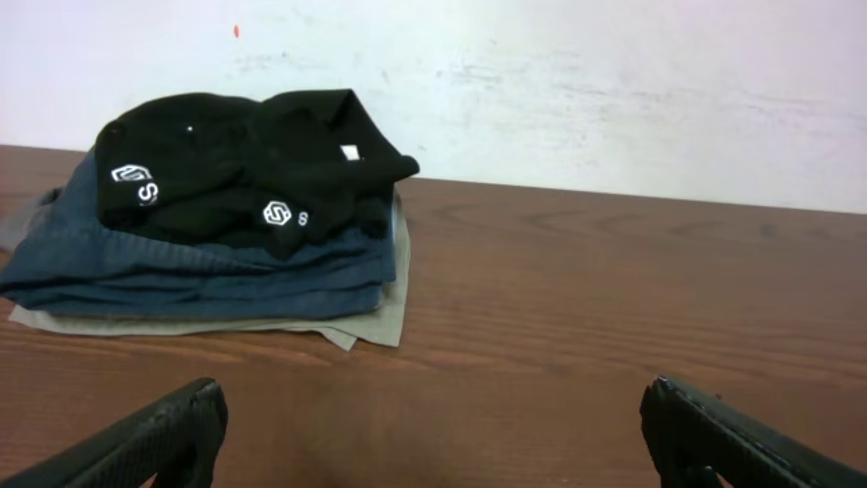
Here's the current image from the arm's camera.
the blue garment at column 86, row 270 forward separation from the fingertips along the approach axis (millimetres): 175
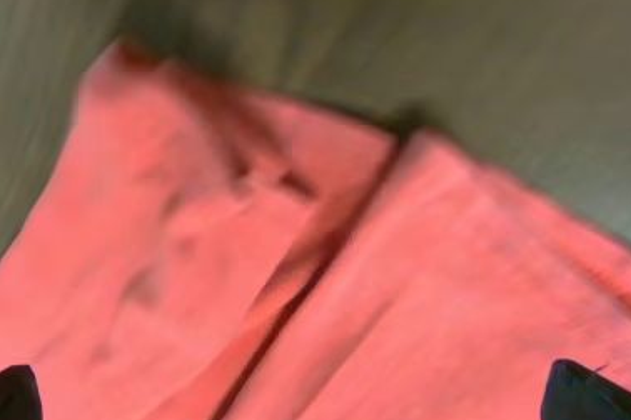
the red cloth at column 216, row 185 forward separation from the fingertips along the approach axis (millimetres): 94
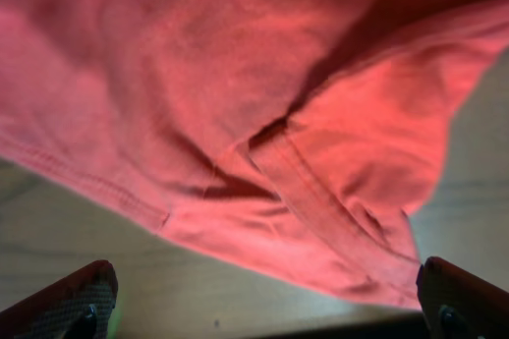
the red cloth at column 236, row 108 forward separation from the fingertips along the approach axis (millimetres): 59
